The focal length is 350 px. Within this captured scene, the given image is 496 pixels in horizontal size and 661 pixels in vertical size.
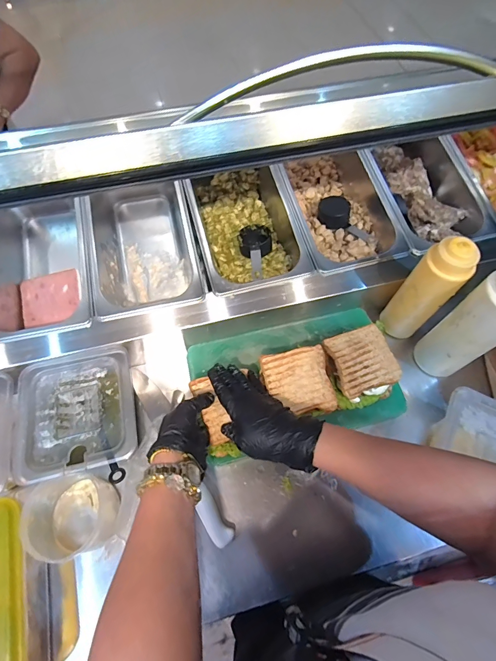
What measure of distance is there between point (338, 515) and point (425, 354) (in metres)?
0.300

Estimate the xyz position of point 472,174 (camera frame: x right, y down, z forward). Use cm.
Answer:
(43.7, -30.3, 68.9)

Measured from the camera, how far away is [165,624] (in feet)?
0.902

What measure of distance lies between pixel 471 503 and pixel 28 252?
31.24 inches

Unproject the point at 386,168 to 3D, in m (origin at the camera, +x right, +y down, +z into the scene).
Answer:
(0.289, -0.338, 0.740)

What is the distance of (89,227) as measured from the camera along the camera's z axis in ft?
1.973

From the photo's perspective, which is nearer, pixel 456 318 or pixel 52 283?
pixel 456 318

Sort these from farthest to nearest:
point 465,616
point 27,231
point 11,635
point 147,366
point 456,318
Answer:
1. point 27,231
2. point 147,366
3. point 456,318
4. point 11,635
5. point 465,616

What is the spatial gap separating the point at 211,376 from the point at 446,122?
419 mm

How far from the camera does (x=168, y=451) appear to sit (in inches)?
15.93

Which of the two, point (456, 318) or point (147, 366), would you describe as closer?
point (456, 318)

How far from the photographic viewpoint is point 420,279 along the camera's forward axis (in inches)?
21.00

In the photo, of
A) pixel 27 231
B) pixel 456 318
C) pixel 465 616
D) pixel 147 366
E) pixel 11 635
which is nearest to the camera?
pixel 465 616

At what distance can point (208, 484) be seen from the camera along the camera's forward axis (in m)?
0.552

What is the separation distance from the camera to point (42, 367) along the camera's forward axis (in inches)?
21.11

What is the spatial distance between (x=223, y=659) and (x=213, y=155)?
1357 millimetres

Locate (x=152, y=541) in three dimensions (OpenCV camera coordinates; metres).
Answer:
(-0.087, 0.192, 0.322)

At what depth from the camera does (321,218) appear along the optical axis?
0.691m

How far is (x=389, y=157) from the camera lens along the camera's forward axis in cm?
74.3

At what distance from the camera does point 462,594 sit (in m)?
0.242

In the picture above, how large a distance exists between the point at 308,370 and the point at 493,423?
0.893ft

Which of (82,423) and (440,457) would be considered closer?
(440,457)

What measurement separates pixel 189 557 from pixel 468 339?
0.470m
